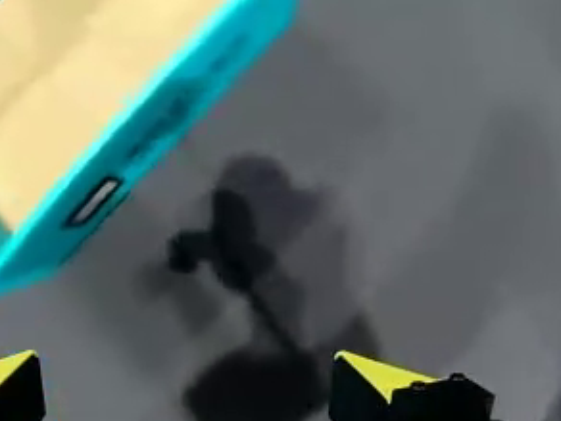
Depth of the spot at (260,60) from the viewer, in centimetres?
38.5
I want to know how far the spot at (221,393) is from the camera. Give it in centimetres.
37.8
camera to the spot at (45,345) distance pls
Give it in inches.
14.0
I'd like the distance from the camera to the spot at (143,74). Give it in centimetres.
36.7
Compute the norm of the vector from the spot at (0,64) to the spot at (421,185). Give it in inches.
18.5
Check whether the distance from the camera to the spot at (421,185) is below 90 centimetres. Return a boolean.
True
